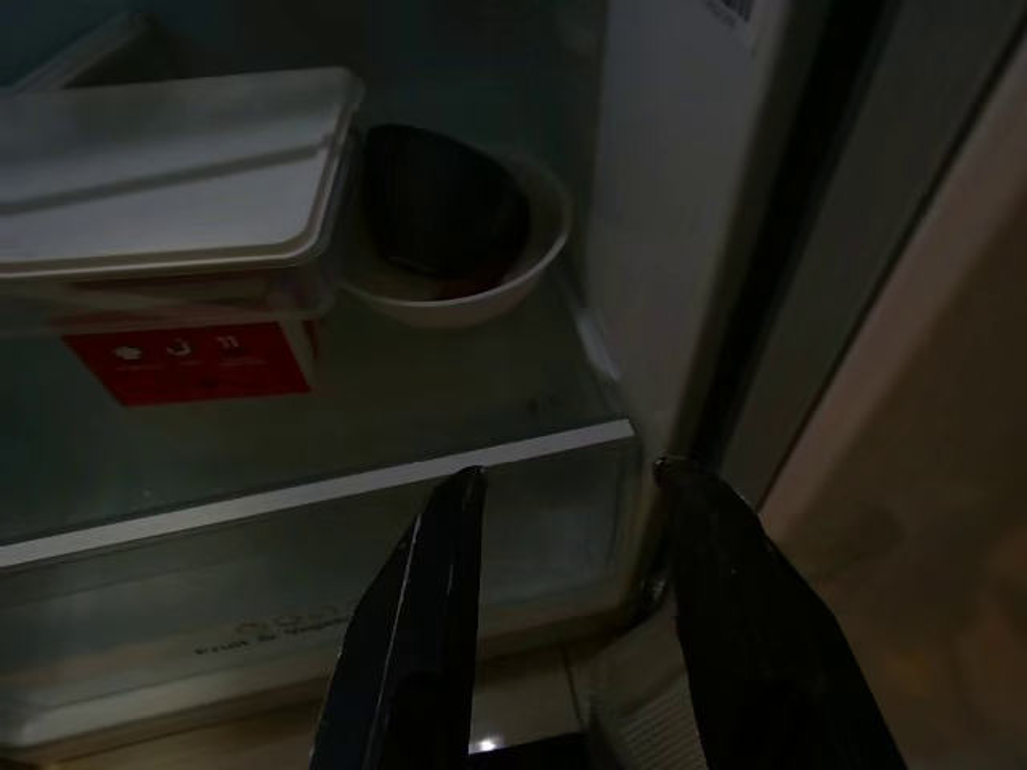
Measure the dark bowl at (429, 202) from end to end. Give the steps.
Real size ≈ 9.3 cm
Endpoints: (365, 202), (527, 202)
Size in the image = 527 - 365 = 162 px
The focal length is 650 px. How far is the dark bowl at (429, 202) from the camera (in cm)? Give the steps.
Distance from the camera = focal length · real size / size in the image = 650 · 9.3 / 162 = 37.3 cm
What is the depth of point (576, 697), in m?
0.558
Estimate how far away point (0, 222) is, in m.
0.281
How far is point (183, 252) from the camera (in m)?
0.259
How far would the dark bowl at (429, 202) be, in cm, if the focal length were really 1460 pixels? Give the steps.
Distance from the camera = focal length · real size / size in the image = 1460 · 9.3 / 162 = 83.8 cm
